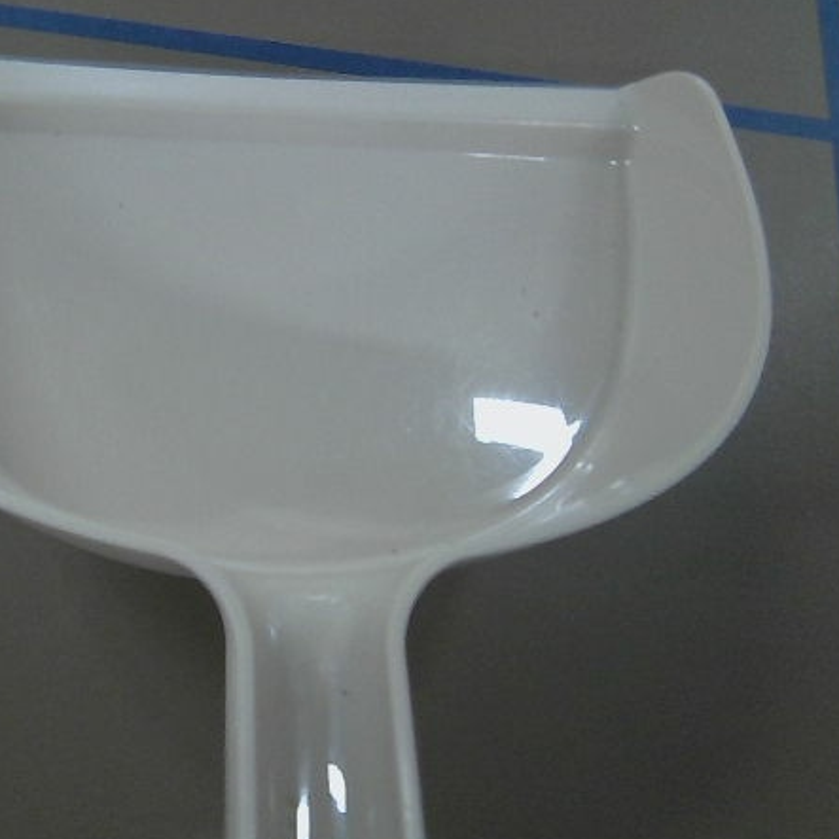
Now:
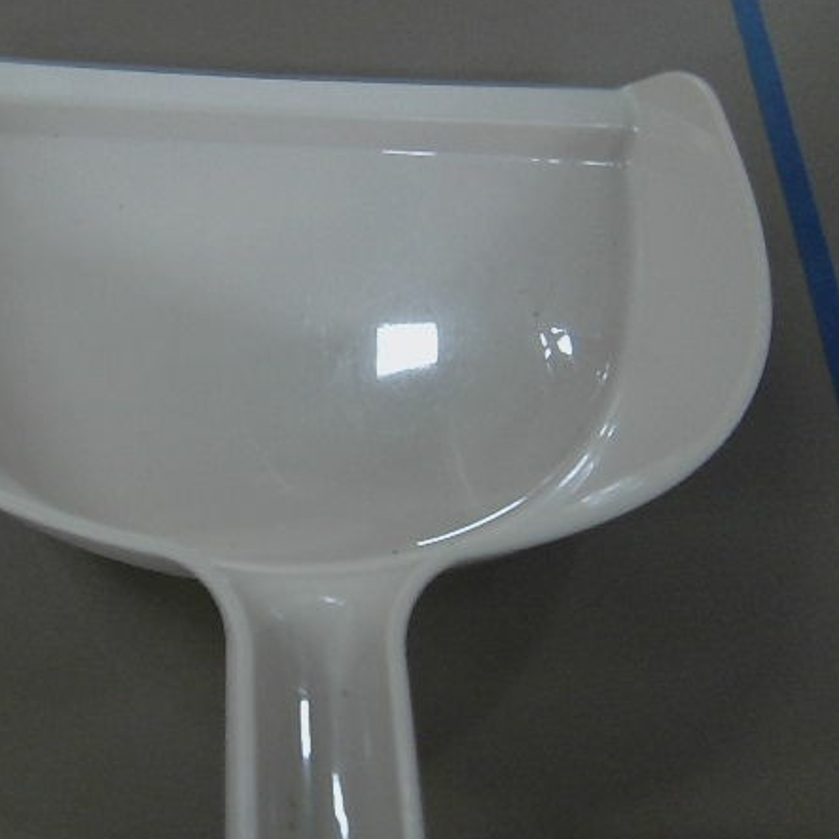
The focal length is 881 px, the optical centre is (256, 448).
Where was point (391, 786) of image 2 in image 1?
moved
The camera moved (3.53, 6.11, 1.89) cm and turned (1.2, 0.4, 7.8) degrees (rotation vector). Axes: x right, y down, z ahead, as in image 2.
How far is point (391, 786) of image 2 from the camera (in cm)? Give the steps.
Same point in image 1: it moved, so can't triangulate
Depth ≈ 14.0 cm
